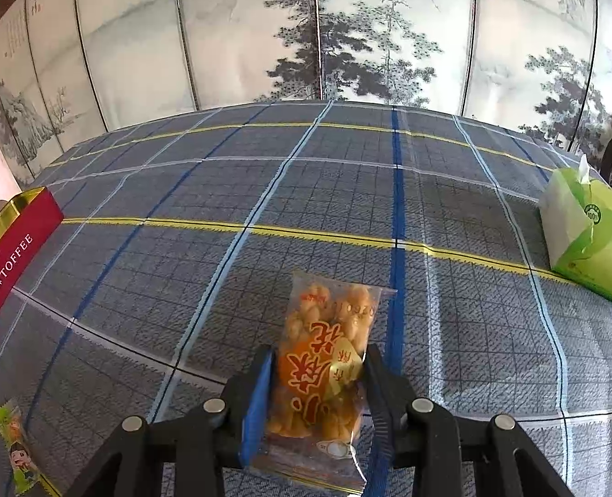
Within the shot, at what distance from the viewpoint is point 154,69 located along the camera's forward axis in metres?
0.82

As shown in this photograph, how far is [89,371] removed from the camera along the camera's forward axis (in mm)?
120

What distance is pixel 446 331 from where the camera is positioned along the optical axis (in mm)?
127

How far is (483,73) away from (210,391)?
3.516 ft

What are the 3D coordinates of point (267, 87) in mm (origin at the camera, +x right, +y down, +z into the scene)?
(-137, -561, 852)

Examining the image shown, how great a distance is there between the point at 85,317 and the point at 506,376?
26.1cm

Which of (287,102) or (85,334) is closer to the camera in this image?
(85,334)

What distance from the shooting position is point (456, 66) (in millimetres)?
682

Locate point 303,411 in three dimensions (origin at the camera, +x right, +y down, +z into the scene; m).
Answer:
(-0.001, 0.060, 0.091)

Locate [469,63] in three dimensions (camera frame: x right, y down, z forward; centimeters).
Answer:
(52.3, -63.2, 66.3)

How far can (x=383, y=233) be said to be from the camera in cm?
18.4

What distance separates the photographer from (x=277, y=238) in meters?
0.19

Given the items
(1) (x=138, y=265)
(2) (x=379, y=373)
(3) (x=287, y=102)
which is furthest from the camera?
(3) (x=287, y=102)

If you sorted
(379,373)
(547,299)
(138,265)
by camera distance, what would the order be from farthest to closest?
(138,265) → (547,299) → (379,373)

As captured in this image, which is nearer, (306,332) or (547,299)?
(306,332)

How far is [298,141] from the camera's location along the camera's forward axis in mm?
307

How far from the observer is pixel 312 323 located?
115 millimetres

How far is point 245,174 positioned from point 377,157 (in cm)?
13.2

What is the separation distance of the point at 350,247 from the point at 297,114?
292mm

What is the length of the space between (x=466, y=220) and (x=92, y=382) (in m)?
0.28

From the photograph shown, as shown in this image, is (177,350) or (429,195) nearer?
(177,350)

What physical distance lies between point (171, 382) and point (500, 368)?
0.17m

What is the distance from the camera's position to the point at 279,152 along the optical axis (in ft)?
0.95
